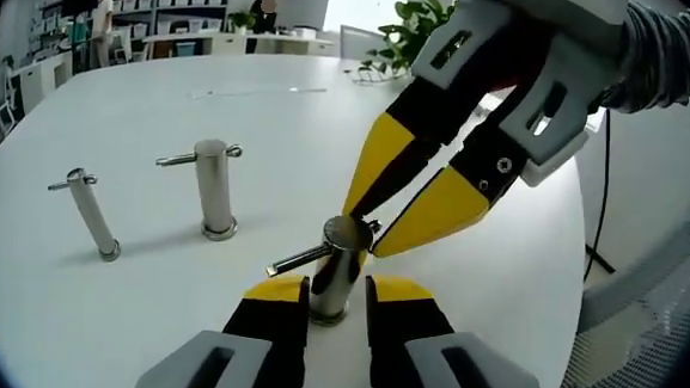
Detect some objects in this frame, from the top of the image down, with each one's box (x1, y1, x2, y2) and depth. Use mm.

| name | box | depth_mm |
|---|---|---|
| green potted plant | [228, 11, 256, 35] | 2694 |
| white storage bin | [133, 24, 148, 38] | 3125 |

